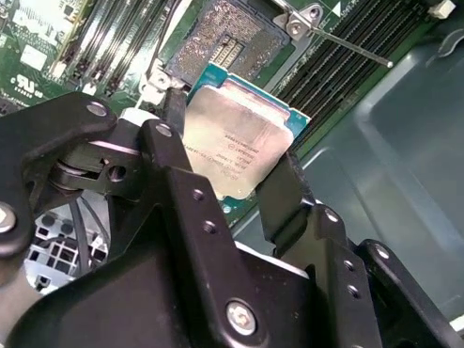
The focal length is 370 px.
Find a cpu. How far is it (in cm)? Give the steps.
Pixel: (243, 141)
Edges: (186, 107), (275, 165)
Size in pixels = √((275 - 186)² + (165 - 107)²) = 106 px
True size ≈ 4.3 cm
Depth = focal length × true size / size in pixels = 370 × 4.3 / 106 = 15.0 cm
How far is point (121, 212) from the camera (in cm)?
10.8
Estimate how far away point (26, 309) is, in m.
0.06
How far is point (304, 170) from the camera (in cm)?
26.1
